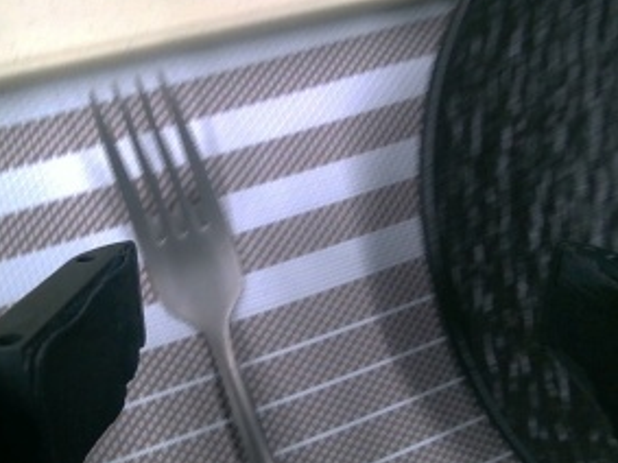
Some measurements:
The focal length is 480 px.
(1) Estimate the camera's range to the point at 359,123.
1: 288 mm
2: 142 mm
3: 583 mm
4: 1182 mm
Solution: 2
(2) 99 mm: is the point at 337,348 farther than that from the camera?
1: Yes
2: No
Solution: 1
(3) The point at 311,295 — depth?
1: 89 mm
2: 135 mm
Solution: 2
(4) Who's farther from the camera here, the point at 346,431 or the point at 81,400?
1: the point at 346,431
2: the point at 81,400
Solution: 1
